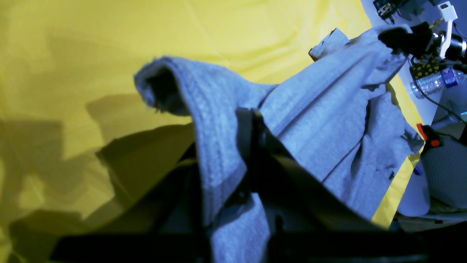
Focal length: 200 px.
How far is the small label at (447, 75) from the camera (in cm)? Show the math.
Actual size ≈ 6.3 cm
Edge pixels: (445, 69), (452, 86)
Apparent size = sqrt((452 - 445)^2 + (86 - 69)^2) = 18 px
Depth = focal length * actual size / apparent size = 200 * 6.3 / 18 = 70.0 cm
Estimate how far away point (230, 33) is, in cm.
29.7
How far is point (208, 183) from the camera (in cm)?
8.5
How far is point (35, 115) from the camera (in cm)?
15.9
